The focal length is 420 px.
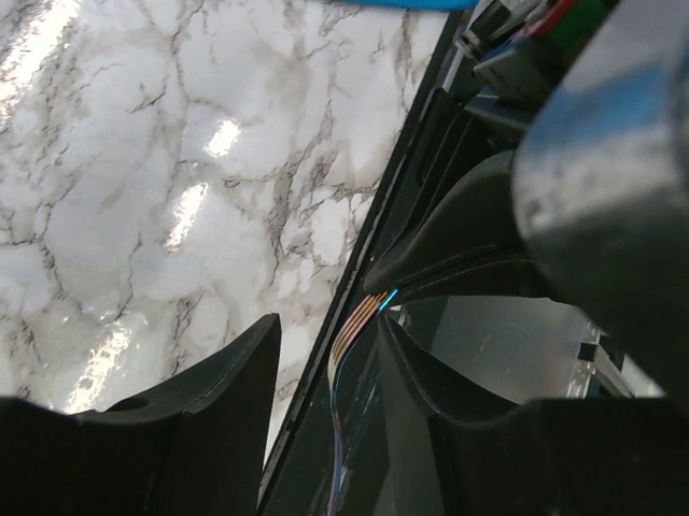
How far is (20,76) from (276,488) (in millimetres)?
320

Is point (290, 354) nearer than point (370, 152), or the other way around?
point (290, 354)

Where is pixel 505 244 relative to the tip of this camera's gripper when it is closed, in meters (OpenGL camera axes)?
(0.045, 0.023, 0.048)

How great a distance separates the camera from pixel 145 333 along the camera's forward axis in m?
0.26

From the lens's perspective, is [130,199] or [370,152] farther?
[370,152]

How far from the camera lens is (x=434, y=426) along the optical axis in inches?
1.87

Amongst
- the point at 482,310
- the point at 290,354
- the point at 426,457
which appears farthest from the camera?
the point at 482,310

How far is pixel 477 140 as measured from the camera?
131mm

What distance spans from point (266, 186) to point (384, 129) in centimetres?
14.0

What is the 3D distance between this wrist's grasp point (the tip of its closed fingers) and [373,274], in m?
0.03

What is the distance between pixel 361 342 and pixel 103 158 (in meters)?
0.25

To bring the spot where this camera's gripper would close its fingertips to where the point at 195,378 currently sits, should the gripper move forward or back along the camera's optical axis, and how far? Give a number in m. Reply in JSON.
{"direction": "back", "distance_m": 0.065}

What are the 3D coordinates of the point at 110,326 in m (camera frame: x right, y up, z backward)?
(-0.141, -0.038, -0.249)

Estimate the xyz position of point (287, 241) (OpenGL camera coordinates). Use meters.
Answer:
(-0.046, 0.017, -0.328)

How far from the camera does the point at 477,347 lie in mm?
509

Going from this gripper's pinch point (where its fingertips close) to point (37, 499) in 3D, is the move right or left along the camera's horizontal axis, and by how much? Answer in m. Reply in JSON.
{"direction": "left", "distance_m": 0.019}

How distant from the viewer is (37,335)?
0.740ft

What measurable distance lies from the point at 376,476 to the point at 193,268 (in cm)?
26.9

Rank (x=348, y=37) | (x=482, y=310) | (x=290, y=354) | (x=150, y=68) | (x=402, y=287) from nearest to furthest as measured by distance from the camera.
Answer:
(x=402, y=287) < (x=150, y=68) < (x=290, y=354) < (x=348, y=37) < (x=482, y=310)

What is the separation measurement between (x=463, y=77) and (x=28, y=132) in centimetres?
39.9

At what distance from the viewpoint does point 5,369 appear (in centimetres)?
21.8

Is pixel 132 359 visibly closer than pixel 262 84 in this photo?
Yes

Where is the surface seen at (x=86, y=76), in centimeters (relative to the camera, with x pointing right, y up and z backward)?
(-14.7, 10.5, -23.5)

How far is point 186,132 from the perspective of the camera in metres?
0.27

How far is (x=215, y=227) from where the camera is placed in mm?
289

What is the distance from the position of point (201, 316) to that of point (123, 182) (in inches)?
3.87

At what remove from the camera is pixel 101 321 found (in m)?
0.25
